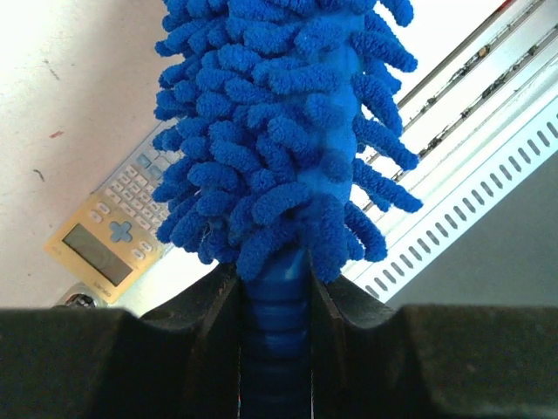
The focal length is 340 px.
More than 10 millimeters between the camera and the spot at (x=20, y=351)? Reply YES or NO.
YES
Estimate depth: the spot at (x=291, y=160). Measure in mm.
About 104 millimeters
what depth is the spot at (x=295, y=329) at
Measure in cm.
About 10.7 centimeters
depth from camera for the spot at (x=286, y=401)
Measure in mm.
About 105 millimeters
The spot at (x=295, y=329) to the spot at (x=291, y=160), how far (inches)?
About 2.1 inches
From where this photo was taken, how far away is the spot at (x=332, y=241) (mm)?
About 99 millimeters
